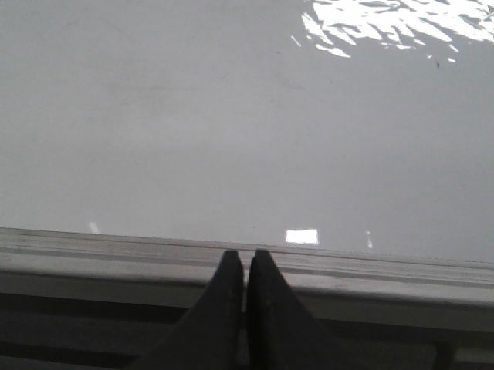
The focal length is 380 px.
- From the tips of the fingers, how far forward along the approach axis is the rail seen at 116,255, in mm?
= 59
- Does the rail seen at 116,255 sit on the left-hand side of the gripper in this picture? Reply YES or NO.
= YES
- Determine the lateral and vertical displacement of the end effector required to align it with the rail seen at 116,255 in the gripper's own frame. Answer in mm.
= left 61, down 30
